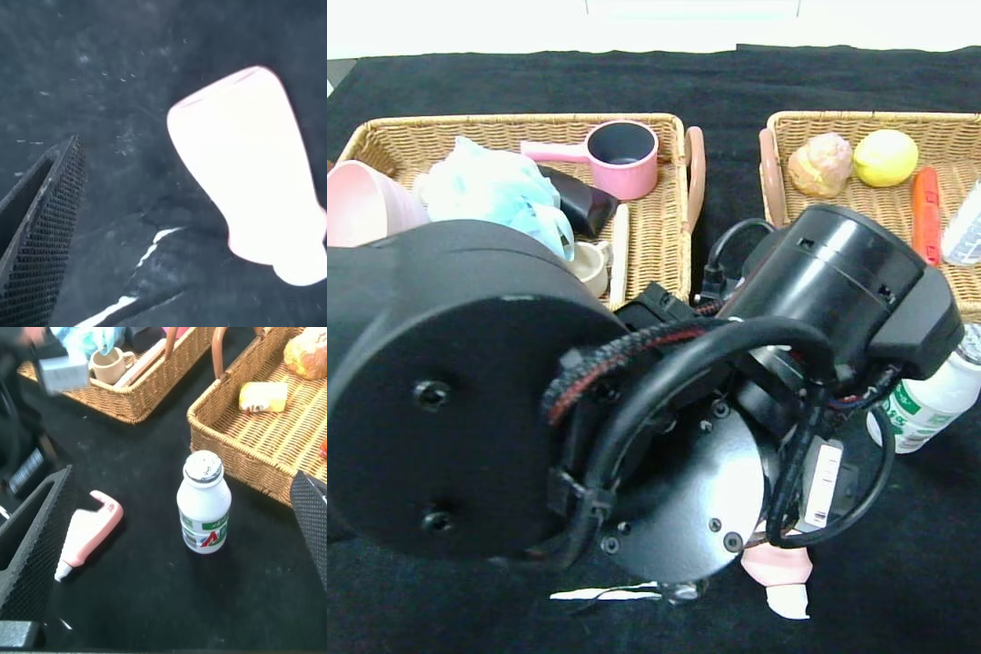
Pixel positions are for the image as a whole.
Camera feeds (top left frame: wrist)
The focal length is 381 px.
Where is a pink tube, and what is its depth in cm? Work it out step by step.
Location: (251, 175)
Endpoints: (217, 206), (308, 161)
Apparent span = √((308 − 217)² + (206 − 161)²) = 102 px
Real span ≈ 4.8 cm
Depth = focal length × real span ÷ apparent span = 381 × 4.8 ÷ 102 = 17.9 cm
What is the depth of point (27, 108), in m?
0.173
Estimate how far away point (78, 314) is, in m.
0.203
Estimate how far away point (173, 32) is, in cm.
17.5
